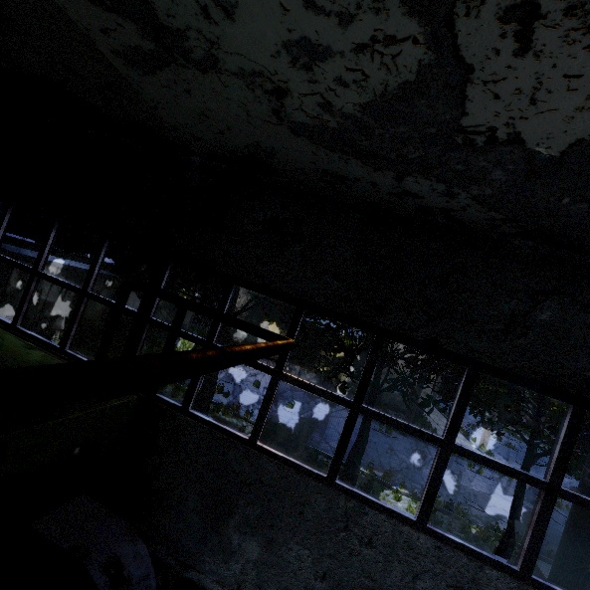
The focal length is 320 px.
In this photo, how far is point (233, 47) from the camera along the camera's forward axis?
2.83 m

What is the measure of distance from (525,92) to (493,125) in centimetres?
40

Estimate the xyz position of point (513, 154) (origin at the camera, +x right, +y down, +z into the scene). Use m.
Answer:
(1.99, -1.27, 2.97)

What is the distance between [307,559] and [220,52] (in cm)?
639

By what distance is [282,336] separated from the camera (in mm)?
3707

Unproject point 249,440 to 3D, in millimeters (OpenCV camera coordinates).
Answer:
(-737, 2319, 5021)

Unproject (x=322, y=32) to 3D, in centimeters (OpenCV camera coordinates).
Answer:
(20, -194, 238)

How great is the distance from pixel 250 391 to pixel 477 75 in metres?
16.8

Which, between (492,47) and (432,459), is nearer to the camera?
(492,47)

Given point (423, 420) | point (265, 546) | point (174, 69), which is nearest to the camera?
point (174, 69)

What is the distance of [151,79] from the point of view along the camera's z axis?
3761 mm

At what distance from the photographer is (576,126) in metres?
2.46

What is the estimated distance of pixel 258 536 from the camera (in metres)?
4.79

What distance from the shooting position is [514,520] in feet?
30.4

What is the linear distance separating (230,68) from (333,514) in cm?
574

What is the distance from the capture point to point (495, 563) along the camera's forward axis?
4.21 metres

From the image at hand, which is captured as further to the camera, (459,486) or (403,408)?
(403,408)

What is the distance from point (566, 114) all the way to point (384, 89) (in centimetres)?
134

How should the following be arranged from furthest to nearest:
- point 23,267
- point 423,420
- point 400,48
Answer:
point 423,420, point 23,267, point 400,48

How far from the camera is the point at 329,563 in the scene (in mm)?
4553

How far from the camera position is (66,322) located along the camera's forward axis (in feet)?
47.7

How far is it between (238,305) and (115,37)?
2661cm

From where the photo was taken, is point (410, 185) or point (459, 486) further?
point (459, 486)
